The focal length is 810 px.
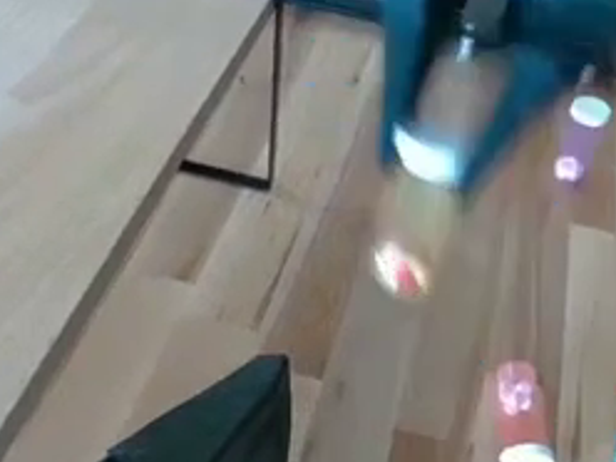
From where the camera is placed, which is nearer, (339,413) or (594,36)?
(594,36)

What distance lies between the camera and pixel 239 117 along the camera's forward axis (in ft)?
1.98

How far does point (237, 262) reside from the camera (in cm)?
50.4

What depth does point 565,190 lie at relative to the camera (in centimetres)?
56.9

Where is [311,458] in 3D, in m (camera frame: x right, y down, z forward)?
(0.003, 0.116, 0.410)

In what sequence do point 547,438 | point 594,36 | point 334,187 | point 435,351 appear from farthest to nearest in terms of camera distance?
point 334,187, point 435,351, point 547,438, point 594,36

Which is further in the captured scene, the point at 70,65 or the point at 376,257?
the point at 376,257

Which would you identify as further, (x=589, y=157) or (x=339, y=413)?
(x=589, y=157)

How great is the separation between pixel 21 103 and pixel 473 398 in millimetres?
271

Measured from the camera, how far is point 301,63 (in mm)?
662

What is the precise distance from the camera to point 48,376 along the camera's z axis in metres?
0.28

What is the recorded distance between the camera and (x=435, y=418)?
1.407 feet

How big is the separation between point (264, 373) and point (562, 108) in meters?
0.59

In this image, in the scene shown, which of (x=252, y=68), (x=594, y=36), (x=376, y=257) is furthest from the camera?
(x=252, y=68)

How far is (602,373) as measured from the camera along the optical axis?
0.45 meters

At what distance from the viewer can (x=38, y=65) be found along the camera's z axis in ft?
1.26

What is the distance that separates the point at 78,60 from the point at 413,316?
0.23 m

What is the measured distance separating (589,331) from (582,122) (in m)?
0.15

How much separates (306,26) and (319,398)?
14.81 inches

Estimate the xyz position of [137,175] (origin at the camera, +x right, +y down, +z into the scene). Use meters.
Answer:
(-0.067, -0.022, 0.335)

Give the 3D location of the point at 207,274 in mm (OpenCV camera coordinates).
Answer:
(-59, 26, 496)

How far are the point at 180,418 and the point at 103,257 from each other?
22.7 centimetres

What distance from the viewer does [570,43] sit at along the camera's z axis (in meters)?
0.28
